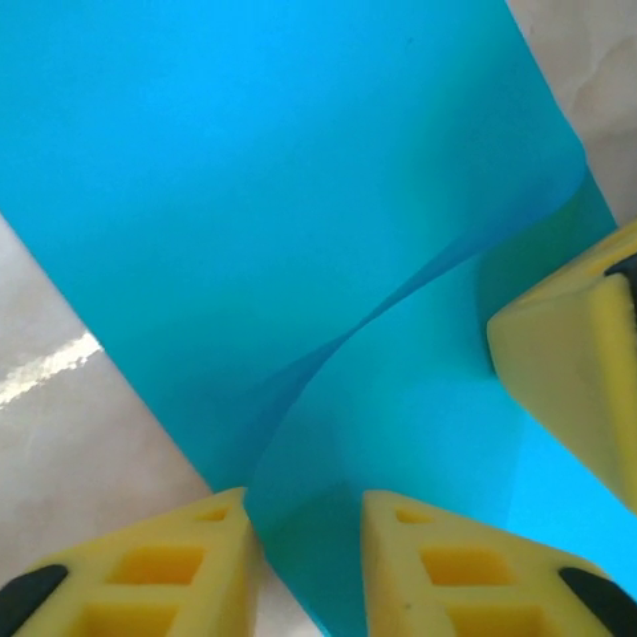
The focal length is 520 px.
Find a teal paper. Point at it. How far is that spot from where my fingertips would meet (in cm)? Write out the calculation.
Where the fingertips would meet: at (313, 513), depth ≈ 9.4 cm
Teal paper: at (244, 182), depth ≈ 8.9 cm
Forward = object depth - fingertip depth = 8.9 - 9.4 = -0.5 cm
Right of the fingertips ≈ -1.2 cm
Down from the fingertips ≈ -5.8 cm
Total distance = √(forward² + right² + down²) = √((-0.5)² + (-1.2)² + (-5.8)²) = 5.9 cm
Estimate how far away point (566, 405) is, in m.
0.076
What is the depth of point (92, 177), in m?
0.084
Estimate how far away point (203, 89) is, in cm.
8.6
